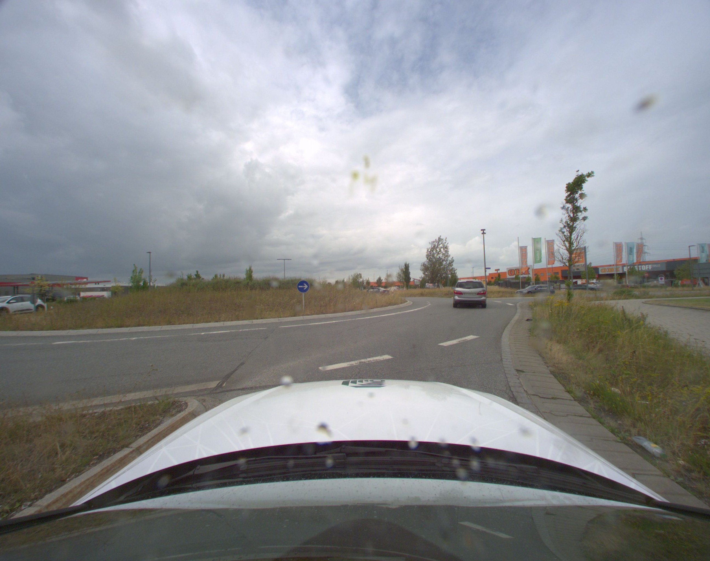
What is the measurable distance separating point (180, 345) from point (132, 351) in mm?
920

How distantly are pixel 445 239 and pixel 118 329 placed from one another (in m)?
50.1

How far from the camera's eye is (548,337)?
222 inches

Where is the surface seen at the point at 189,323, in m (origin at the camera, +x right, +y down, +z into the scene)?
(-6.36, 1.64, 9.89)

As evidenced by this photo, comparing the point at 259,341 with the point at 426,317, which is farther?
the point at 426,317

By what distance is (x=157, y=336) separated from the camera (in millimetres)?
7997

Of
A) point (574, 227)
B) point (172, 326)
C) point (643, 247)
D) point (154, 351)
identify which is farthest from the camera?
point (643, 247)

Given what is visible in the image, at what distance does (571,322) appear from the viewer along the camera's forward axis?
715 cm

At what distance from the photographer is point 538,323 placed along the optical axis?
8.46 metres

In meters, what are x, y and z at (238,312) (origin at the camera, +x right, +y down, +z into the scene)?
(-5.28, 1.43, 11.56)

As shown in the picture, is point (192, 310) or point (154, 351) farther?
point (192, 310)

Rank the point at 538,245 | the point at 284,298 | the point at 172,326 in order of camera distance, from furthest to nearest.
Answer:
the point at 538,245, the point at 284,298, the point at 172,326

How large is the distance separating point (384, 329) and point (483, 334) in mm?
2760

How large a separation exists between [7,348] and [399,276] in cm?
6285

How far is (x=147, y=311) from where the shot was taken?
40.7 feet

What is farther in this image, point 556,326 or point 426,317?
point 426,317

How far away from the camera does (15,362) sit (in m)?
5.47

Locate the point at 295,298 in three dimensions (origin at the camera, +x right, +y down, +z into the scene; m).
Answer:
(-3.53, 1.06, 14.57)

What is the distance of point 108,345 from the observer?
6.85 metres

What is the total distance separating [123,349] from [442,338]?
307 inches

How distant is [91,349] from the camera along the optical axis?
6489 millimetres

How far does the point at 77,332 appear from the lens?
914 cm

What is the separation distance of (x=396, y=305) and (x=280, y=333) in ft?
30.0
